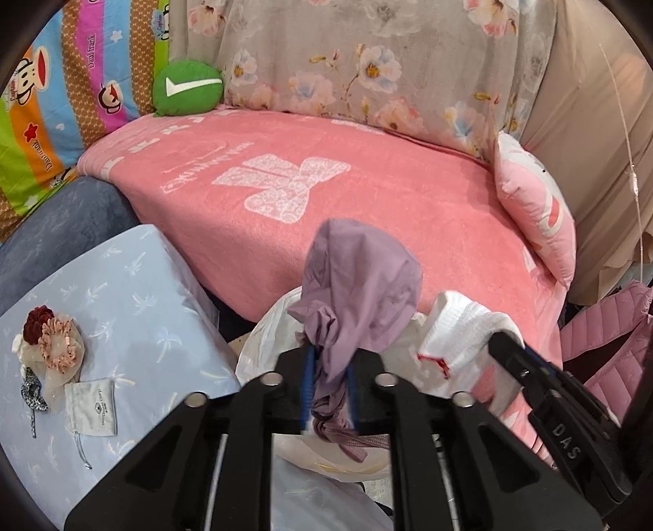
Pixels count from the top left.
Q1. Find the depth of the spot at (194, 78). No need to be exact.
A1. Approximately 30 inches

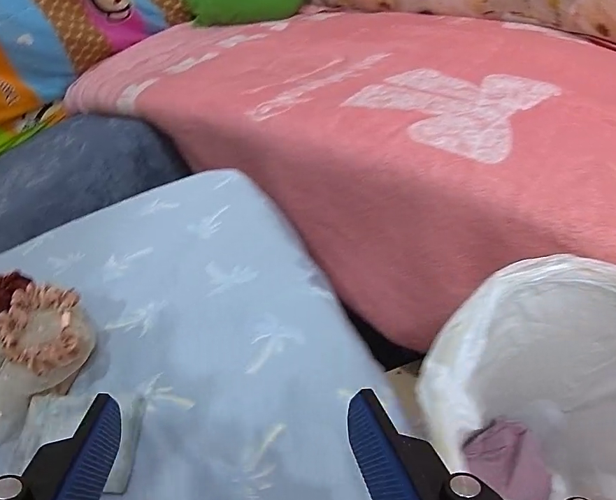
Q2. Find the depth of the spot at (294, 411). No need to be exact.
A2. Approximately 10 inches

